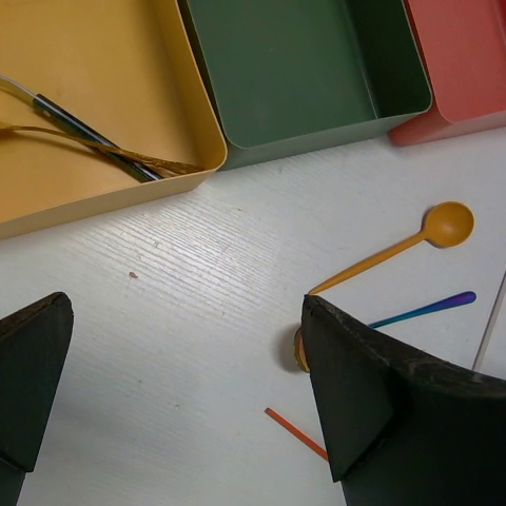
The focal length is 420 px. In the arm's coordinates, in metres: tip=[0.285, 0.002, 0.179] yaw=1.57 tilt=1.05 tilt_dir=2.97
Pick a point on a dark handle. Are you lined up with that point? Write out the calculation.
Dark handle: at (61, 118)
Where the gripper would land if lowered vertically: (128, 309)
Gap right in the picture ≈ -0.055 m
Gap up in the picture ≈ 0.138 m
Picture right, in the arm's axes = (cos(yaw), sin(yaw)) = (cos(1.57), sin(1.57)) = (0.001, 1.000)
Picture up, in the arm's axes = (-sin(yaw), cos(yaw)) = (-1.000, 0.001)
Move = gap right × picture right + gap up × picture up = -0.055 × (0.001, 1.000) + 0.138 × (-1.000, 0.001) = (-0.138, -0.055) m
Target = tip + move = (0.285, 0.002) + (-0.138, -0.055) = (0.147, -0.053) m
Length of the move = √((-0.138)² + (-0.055)²) = 0.149 m
Lined up (within 0.02 m)? 0.149 ≥ 0.02, so no
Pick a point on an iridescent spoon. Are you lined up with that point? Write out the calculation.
Iridescent spoon: at (466, 297)
Where the gripper would land if lowered vertically: (128, 309)
Gap right in the picture ≈ 0.316 m
Gap up in the picture ≈ 0.014 m
Picture right, in the arm's axes = (cos(yaw), sin(yaw)) = (cos(1.57), sin(1.57)) = (0.001, 1.000)
Picture up, in the arm's axes = (-sin(yaw), cos(yaw)) = (-1.000, 0.001)
Move = gap right × picture right + gap up × picture up = 0.316 × (0.001, 1.000) + 0.014 × (-1.000, 0.001) = (-0.014, 0.316) m
Target = tip + move = (0.285, 0.002) + (-0.014, 0.316) = (0.271, 0.318) m
Length of the move = √((-0.014)² + 0.316²) = 0.316 m
Lined up (within 0.02 m)? 0.316 ≥ 0.02, so no
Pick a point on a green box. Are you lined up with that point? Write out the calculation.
Green box: at (305, 76)
Where the gripper would land if lowered vertically: (128, 309)
Gap right in the picture ≈ 0.148 m
Gap up in the picture ≈ 0.208 m
Picture right, in the arm's axes = (cos(yaw), sin(yaw)) = (cos(1.57), sin(1.57)) = (0.001, 1.000)
Picture up, in the arm's axes = (-sin(yaw), cos(yaw)) = (-1.000, 0.001)
Move = gap right × picture right + gap up × picture up = 0.148 × (0.001, 1.000) + 0.208 × (-1.000, 0.001) = (-0.208, 0.148) m
Target = tip + move = (0.285, 0.002) + (-0.208, 0.148) = (0.077, 0.150) m
Length of the move = √((-0.208)² + 0.148²) = 0.255 m
Lined up (within 0.02 m)? 0.255 ≥ 0.02, so no
